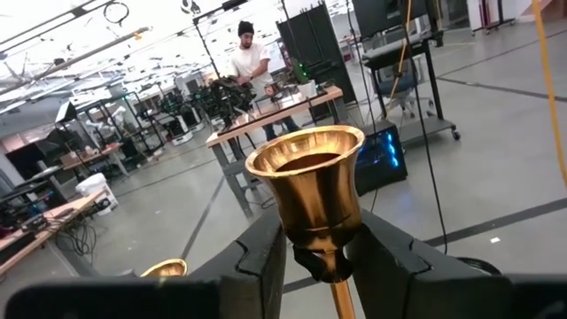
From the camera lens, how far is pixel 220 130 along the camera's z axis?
2.62 metres

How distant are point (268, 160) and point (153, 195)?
493.2cm

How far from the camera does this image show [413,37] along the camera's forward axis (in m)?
2.38

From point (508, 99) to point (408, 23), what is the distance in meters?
1.56

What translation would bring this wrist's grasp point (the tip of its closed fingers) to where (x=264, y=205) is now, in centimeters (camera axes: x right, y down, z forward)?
(-22.3, 40.8, 275.1)

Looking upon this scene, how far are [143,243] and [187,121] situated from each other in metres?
3.23

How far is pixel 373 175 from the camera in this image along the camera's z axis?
7.673 feet

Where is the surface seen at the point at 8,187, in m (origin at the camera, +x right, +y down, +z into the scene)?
(-4.227, 0.383, 4.324)

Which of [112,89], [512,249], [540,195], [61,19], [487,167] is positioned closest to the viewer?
[512,249]

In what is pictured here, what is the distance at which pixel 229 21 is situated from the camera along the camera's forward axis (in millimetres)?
3114

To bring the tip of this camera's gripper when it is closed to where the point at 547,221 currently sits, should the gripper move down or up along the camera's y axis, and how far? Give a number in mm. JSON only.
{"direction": "down", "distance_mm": 291}

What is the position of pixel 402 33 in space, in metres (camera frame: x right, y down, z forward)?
(0.989, -1.092, 2.410)

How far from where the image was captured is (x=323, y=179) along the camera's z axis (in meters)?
0.08

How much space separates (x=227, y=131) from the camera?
97.36 inches

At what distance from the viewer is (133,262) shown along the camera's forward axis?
2.79m

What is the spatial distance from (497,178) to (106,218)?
4867mm

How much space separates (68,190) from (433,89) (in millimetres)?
5650

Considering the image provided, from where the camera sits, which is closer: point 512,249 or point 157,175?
point 512,249

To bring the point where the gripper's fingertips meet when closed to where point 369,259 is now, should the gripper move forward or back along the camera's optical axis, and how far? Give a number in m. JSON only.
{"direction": "back", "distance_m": 0.030}

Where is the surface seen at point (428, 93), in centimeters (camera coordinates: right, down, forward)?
(172.7, -83.3, 345.4)

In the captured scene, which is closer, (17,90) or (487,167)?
(487,167)

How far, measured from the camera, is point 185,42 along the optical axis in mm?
4952

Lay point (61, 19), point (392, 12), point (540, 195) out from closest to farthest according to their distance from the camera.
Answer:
point (540, 195), point (392, 12), point (61, 19)

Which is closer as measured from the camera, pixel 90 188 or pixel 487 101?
pixel 487 101

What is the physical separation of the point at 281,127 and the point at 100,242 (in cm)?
270.0

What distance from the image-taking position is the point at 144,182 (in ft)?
17.42

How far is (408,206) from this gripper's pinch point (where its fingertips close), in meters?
2.12
